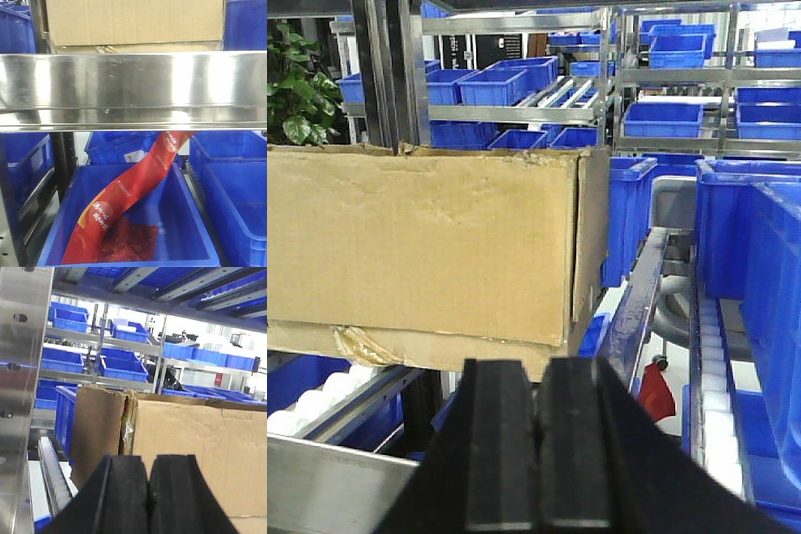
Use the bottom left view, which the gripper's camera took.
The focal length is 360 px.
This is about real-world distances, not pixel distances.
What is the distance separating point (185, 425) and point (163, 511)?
1.427 ft

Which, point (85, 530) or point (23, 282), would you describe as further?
point (23, 282)

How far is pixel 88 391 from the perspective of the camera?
2.221 feet

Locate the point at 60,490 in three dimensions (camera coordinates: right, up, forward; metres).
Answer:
(-0.128, -0.159, 0.664)

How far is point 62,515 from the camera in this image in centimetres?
8.4

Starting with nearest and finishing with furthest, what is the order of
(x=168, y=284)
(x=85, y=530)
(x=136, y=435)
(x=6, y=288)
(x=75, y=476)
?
1. (x=85, y=530)
2. (x=6, y=288)
3. (x=136, y=435)
4. (x=75, y=476)
5. (x=168, y=284)

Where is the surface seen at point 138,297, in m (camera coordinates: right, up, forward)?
(0.013, 0.289, 1.009)

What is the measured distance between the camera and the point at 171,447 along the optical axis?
515mm

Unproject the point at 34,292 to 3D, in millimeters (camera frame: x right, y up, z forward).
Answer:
(-96, 105, 350)

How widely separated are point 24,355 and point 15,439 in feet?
0.29

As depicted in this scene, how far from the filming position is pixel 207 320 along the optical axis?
107.8cm

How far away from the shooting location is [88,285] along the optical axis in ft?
3.16

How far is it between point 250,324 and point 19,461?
90.4 centimetres

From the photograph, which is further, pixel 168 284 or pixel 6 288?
pixel 168 284

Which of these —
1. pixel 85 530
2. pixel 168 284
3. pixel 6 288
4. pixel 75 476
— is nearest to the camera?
pixel 85 530

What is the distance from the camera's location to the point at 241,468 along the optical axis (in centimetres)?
55.9

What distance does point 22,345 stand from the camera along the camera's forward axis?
0.36m

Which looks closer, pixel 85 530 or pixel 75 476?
pixel 85 530

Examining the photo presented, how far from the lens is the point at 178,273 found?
88.9 centimetres

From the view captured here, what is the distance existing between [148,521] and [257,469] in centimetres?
52.3

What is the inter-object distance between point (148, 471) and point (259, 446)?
187mm

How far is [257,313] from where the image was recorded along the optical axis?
1.04m
